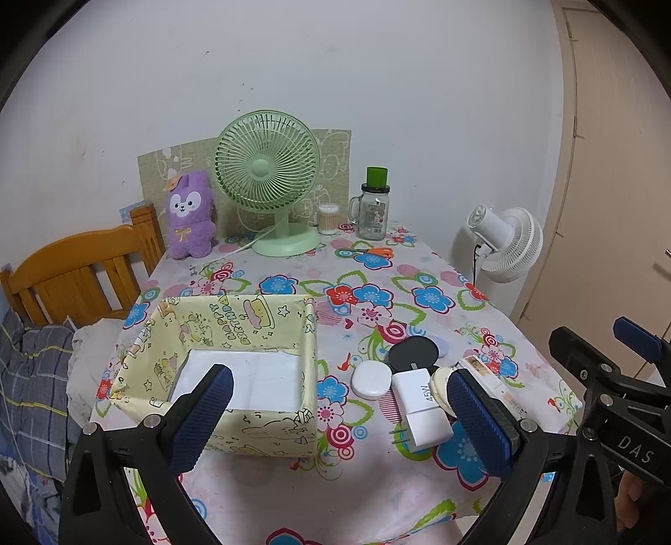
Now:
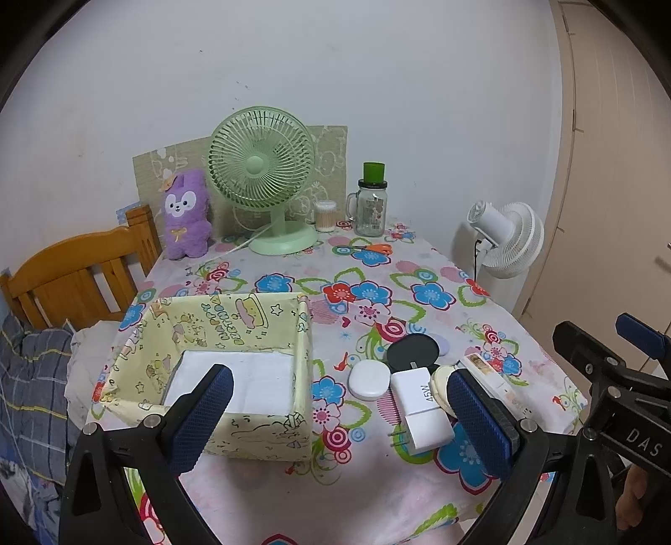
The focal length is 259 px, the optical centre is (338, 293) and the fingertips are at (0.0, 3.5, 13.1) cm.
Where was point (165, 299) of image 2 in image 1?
[172, 298]
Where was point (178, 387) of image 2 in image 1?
[183, 385]
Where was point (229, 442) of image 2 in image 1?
[238, 438]
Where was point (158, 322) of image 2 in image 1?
[166, 321]
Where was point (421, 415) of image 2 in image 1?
[421, 414]
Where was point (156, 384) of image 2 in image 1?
[163, 382]
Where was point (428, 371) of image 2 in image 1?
[428, 372]
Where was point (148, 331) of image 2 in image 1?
[156, 330]
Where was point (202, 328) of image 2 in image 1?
[209, 328]
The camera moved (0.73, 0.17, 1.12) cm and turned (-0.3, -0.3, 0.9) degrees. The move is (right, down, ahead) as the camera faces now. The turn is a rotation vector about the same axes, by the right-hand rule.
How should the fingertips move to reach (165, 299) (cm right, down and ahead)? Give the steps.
In image 1: (172, 298)
Lens distortion: too large to triangulate
Depth by eye ≈ 26.5 cm
Right of the camera ≈ -21.2 cm
Down from the camera ≈ 0.7 cm
Offset = (right, down, depth) − fingertips = (-21.2, 0.7, 26.5) − (0.0, 3.5, 13.1) = (-21.2, -2.8, 13.4) cm
Would the fingertips close on that exact spot? no
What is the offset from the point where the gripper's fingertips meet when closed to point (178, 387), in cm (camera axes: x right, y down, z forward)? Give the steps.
In image 1: (183, 385)
Lens distortion: too large to triangulate
Depth by eye ≈ 26.6 cm
Right of the camera ≈ -20.3 cm
Down from the camera ≈ 11.9 cm
Offset = (right, down, depth) − fingertips = (-20.3, 11.9, 26.6) − (0.0, 3.5, 13.1) = (-20.3, 8.4, 13.5) cm
Would the fingertips close on that exact spot? no
